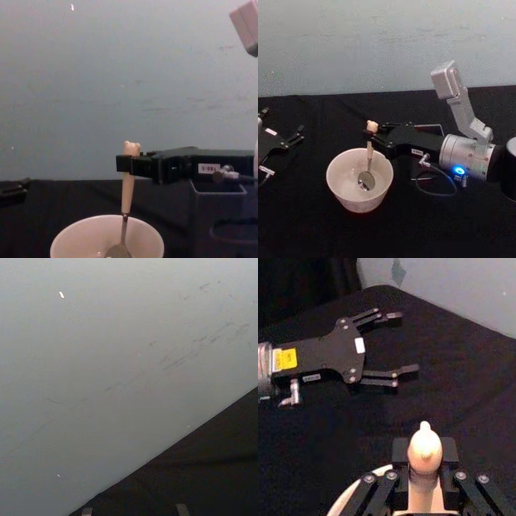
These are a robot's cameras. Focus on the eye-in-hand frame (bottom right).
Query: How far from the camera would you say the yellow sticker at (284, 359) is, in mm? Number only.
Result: 335
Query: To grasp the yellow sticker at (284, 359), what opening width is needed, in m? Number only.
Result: 0.024
